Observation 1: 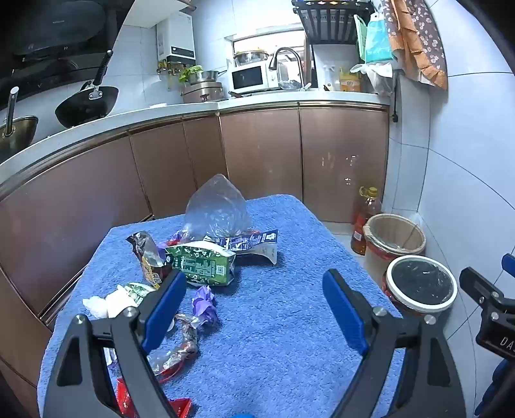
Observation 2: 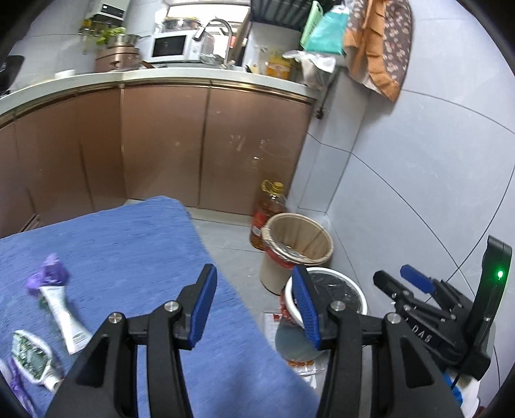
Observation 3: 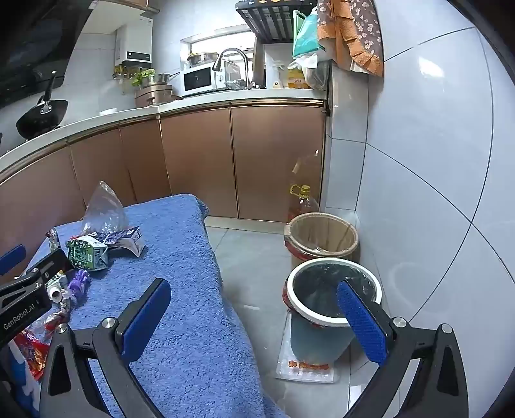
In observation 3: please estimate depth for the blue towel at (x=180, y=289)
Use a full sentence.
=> The depth at the blue towel at (x=180, y=289) is 10.5 in.
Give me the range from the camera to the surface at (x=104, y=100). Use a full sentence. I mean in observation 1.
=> Seen from the camera, the surface at (x=104, y=100) lies at a depth of 20.3 in.
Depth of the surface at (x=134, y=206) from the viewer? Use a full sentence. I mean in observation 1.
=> From the lens, the surface at (x=134, y=206) is about 23.2 in away.
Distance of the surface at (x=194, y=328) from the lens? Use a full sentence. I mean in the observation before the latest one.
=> The surface at (x=194, y=328) appears at a camera distance of 2.6 in.
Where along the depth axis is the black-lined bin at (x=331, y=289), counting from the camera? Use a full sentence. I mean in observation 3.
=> The camera sees the black-lined bin at (x=331, y=289) at a depth of 21.6 in.
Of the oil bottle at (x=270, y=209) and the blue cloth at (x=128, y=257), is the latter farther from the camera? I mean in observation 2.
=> No
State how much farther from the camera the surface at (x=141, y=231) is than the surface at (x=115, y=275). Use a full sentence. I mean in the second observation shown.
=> The extra depth of the surface at (x=141, y=231) over the surface at (x=115, y=275) is 3.4 in.
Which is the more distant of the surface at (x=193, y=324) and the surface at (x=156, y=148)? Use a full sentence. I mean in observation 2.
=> Looking at the surface at (x=193, y=324) and the surface at (x=156, y=148), the one further back is the surface at (x=156, y=148).
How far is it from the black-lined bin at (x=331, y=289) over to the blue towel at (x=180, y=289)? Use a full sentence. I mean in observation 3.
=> The distance separating the black-lined bin at (x=331, y=289) and the blue towel at (x=180, y=289) is roughly 18.0 in.
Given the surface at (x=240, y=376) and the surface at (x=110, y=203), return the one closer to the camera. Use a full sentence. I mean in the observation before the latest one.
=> The surface at (x=240, y=376) and the surface at (x=110, y=203) differ in depth, and the closer of them is the surface at (x=240, y=376).
